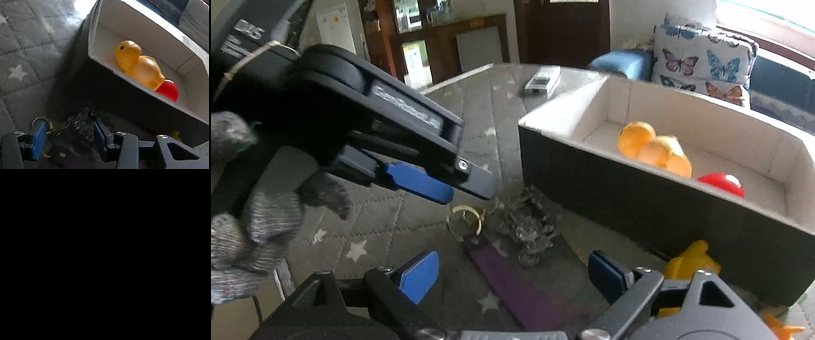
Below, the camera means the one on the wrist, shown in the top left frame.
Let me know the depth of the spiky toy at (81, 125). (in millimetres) 209 millimetres
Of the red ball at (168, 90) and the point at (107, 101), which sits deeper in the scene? the red ball at (168, 90)
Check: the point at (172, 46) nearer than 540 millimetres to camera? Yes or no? yes
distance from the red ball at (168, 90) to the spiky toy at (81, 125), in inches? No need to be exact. 7 inches
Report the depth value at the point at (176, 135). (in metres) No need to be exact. 0.27 metres
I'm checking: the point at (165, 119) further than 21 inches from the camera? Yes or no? no
